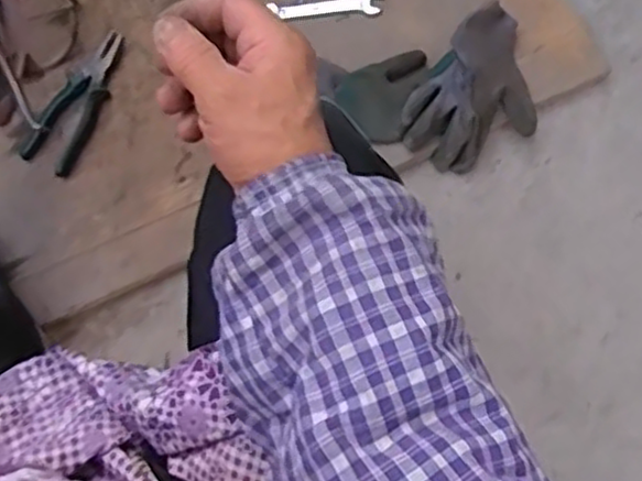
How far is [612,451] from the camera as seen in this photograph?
2.842 feet

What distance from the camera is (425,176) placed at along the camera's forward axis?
948 millimetres

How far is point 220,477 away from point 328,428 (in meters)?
0.141

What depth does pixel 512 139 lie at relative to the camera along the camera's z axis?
3.093 ft

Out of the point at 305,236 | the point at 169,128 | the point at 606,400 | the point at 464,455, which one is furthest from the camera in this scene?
the point at 169,128

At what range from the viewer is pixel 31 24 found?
3.260 ft

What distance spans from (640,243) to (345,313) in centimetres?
67.0

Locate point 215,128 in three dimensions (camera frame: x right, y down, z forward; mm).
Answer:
(-52, -56, 388)

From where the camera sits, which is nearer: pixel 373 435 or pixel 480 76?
pixel 373 435

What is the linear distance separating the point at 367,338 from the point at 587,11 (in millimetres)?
759

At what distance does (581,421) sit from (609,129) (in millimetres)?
353

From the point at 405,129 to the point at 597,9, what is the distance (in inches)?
11.75

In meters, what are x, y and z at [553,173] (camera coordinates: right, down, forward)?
(0.285, -0.082, 0.934)

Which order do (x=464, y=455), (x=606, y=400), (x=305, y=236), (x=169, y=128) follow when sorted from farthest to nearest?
(x=169, y=128)
(x=606, y=400)
(x=305, y=236)
(x=464, y=455)

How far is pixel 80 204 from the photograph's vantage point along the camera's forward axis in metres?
0.976

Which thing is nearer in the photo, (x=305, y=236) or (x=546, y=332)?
(x=305, y=236)

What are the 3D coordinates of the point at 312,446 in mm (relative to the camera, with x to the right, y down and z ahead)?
(-3, 91, 347)

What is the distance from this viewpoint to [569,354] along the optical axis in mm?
895

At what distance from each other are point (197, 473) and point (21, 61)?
557mm

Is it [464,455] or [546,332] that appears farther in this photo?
[546,332]

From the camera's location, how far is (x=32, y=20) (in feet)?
3.248

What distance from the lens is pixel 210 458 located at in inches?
18.32

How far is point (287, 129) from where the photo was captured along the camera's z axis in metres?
0.391
